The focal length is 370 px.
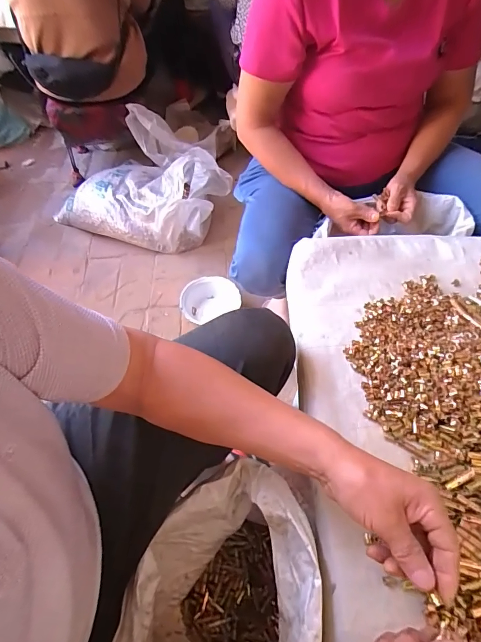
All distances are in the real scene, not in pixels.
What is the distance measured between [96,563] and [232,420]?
212 millimetres

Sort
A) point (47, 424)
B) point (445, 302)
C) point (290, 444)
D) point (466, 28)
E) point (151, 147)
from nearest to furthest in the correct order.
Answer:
1. point (47, 424)
2. point (290, 444)
3. point (445, 302)
4. point (466, 28)
5. point (151, 147)

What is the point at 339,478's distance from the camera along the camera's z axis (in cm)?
35.2

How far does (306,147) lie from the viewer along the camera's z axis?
787mm

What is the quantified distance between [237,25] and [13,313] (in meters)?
1.278

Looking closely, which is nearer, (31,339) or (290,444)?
(31,339)

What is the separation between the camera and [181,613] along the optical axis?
0.659 m

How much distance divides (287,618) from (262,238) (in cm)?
59.9

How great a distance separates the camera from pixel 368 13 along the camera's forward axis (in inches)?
24.24

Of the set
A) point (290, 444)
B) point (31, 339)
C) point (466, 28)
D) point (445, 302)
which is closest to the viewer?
point (31, 339)

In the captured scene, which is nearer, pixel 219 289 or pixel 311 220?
pixel 311 220

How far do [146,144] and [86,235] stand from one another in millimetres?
380

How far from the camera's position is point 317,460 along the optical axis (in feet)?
1.198

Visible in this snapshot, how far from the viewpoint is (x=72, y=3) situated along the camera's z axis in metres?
1.006

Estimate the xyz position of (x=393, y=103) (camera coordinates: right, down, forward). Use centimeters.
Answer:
(29.3, -41.7, 72.0)

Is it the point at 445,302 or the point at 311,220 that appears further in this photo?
the point at 311,220

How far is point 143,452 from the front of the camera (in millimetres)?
542

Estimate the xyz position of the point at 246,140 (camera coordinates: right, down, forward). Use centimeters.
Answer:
(1.2, -37.7, 78.3)

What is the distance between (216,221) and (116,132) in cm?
46.2

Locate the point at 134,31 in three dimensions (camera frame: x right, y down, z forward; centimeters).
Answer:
(-31.2, -85.0, 109.9)

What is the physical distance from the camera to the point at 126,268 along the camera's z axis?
1.238m

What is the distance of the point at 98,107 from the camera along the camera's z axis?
1224mm

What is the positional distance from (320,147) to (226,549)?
812 mm
